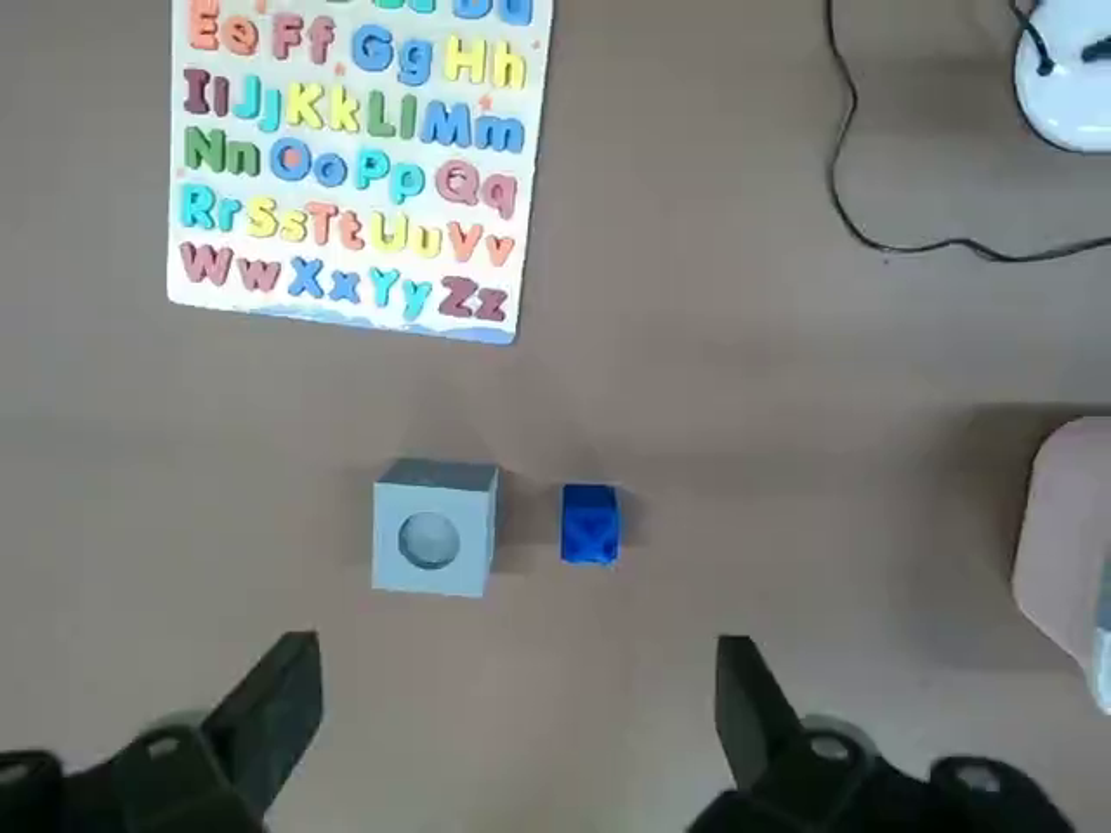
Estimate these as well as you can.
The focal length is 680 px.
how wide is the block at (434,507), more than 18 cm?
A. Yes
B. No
B

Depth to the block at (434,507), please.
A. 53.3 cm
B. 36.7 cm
A

